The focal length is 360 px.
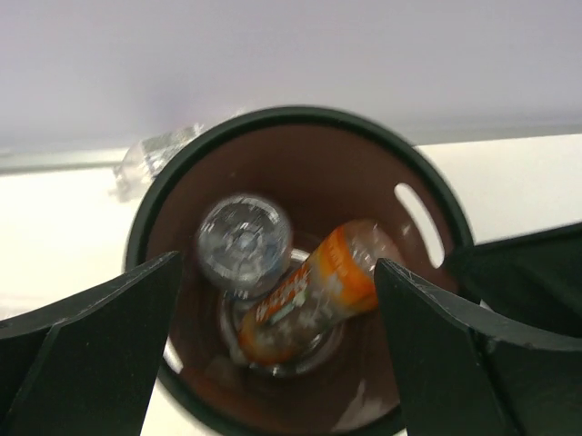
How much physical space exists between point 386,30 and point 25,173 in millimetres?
472

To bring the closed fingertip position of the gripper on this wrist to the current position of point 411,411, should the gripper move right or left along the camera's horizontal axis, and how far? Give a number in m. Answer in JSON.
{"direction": "right", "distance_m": 0.042}

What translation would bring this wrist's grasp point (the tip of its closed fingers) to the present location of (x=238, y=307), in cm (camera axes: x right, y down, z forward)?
(-4.7, 7.1, 22.2)

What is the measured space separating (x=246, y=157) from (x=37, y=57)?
0.26 meters

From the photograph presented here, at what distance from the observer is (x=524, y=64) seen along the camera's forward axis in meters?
0.43

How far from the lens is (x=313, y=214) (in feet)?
1.07

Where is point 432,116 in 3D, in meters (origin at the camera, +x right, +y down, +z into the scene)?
(0.204, -0.151, 0.507)

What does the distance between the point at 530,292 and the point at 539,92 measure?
46.8cm

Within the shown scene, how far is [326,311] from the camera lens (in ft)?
0.88

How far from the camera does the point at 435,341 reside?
8.9cm

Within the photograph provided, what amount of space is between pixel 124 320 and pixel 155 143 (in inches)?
13.87

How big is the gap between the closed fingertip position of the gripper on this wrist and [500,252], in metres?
0.10

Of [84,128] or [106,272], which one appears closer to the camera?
[106,272]

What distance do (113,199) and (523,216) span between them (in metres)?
0.55

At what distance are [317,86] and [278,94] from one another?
4.8cm

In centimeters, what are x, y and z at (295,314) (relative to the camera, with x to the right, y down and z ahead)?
(0.5, 7.4, 28.7)

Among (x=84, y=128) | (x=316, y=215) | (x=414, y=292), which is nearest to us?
(x=414, y=292)

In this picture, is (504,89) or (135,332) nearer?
(135,332)

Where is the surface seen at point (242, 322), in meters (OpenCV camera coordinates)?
(-0.046, 0.100, 0.355)

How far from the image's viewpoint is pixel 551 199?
0.50 m

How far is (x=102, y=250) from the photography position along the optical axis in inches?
17.02

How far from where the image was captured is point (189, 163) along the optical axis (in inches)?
8.38

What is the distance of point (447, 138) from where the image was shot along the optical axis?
0.53m

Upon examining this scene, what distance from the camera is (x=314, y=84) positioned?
42.2 cm

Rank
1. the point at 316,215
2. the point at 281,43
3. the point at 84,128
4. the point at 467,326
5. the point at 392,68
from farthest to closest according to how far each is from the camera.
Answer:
the point at 84,128, the point at 392,68, the point at 281,43, the point at 316,215, the point at 467,326

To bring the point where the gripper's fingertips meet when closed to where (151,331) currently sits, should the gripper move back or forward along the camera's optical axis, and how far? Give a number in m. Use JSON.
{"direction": "back", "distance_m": 0.028}

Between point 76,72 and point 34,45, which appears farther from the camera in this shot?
point 76,72
